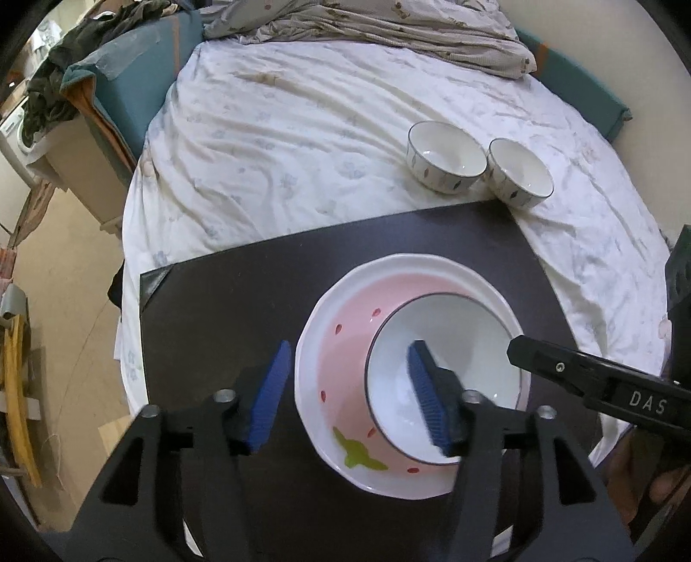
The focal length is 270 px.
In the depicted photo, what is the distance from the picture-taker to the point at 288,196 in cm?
30.1

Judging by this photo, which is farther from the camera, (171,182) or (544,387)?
(171,182)

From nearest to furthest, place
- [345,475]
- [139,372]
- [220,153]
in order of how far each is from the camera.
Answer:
[345,475], [139,372], [220,153]

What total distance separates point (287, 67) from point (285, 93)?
17.8cm

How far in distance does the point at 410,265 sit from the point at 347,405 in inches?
4.99

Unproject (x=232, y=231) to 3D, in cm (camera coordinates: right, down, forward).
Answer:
(-12.6, -5.1, 27.1)

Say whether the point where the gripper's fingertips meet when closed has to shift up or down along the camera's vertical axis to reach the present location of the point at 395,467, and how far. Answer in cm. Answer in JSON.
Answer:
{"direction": "down", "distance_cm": 10.5}

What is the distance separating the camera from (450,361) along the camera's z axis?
172mm

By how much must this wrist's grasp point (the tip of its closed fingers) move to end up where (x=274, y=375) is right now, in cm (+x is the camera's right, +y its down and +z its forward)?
(-2.9, 0.4, -3.1)

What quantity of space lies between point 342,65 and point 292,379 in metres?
0.652

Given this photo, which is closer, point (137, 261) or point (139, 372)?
point (139, 372)

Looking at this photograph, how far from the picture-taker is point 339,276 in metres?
0.260

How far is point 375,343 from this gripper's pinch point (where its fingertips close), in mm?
28

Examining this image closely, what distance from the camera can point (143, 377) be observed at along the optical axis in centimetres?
19.4

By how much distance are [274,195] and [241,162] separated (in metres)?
0.085

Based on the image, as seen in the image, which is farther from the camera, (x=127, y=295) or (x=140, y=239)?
(x=140, y=239)

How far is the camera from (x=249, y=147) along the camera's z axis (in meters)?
0.333

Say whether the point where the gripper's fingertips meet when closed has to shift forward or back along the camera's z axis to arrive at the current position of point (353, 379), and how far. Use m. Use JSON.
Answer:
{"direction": "forward", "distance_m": 0.068}

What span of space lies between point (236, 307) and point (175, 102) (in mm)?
460

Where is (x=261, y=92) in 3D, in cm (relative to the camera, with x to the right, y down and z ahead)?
(-16.1, -34.9, 39.3)

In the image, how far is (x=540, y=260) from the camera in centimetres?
29.7

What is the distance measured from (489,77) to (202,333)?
3.226 ft

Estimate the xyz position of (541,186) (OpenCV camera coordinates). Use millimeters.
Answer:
(289, -137, 301)

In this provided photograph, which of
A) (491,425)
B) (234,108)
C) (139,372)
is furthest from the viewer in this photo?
(234,108)

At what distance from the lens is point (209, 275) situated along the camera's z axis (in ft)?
0.808

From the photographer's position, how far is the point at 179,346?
0.696 ft

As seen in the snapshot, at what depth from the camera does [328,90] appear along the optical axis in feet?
1.348
